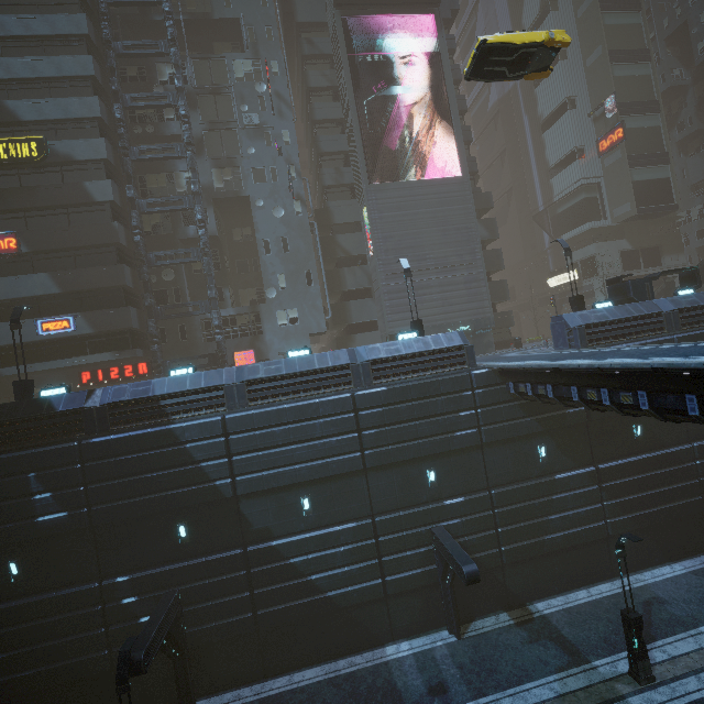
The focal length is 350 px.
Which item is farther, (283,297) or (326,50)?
(326,50)

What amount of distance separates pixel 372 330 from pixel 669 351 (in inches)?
875

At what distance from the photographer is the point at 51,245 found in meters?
23.9

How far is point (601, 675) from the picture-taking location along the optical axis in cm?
1352

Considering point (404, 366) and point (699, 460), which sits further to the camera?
point (699, 460)

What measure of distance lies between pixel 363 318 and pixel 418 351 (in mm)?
14076

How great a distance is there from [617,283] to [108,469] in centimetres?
3019

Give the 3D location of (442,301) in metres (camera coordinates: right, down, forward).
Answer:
(7.55, -4.16, 29.27)

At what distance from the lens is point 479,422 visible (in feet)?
58.0

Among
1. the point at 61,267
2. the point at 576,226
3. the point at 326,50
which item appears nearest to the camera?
the point at 61,267

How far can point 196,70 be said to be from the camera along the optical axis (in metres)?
28.9

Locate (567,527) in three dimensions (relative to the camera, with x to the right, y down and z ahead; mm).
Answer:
(10949, 8933, 17922)

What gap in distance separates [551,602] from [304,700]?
12.4 m

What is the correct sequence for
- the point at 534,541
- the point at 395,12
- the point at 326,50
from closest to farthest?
the point at 534,541, the point at 395,12, the point at 326,50

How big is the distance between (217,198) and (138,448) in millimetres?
21396

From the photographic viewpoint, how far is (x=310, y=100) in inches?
1257

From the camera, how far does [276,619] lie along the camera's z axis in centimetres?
1577

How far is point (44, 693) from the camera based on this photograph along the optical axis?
574 inches

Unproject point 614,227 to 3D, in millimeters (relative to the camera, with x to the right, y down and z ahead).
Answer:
(31210, -14853, 41875)

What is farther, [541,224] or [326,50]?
[541,224]

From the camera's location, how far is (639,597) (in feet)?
55.4

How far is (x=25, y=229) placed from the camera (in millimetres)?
24062

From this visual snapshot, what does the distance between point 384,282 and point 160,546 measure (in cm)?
2232
